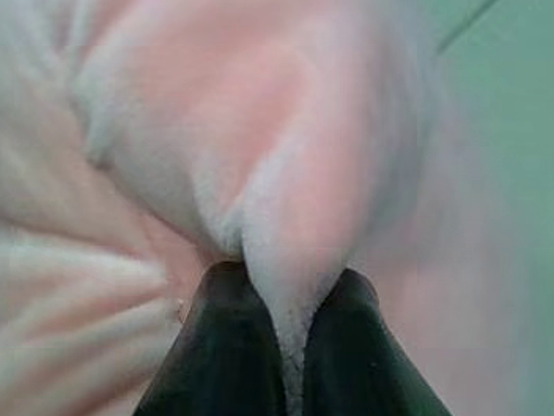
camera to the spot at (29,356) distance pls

11 centimetres

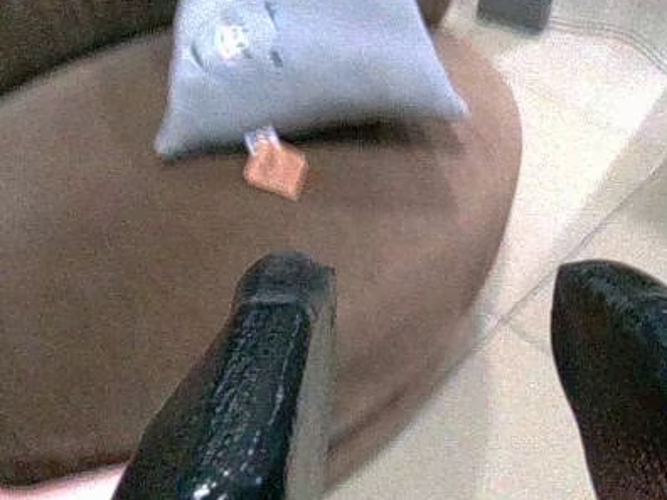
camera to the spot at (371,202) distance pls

62 centimetres

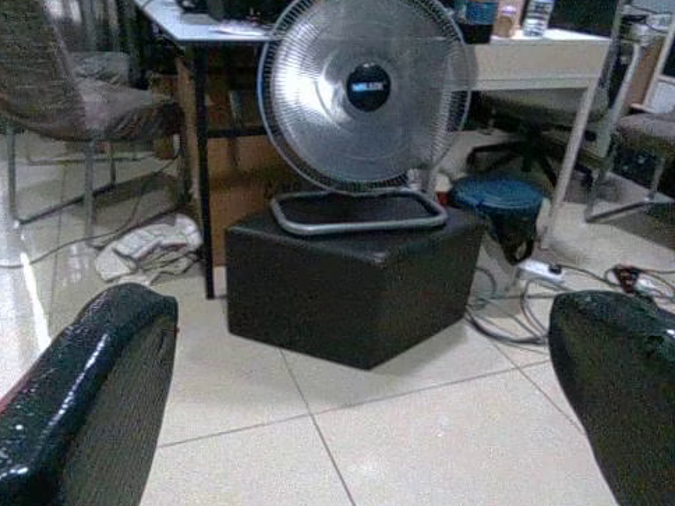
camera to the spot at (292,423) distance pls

115 centimetres

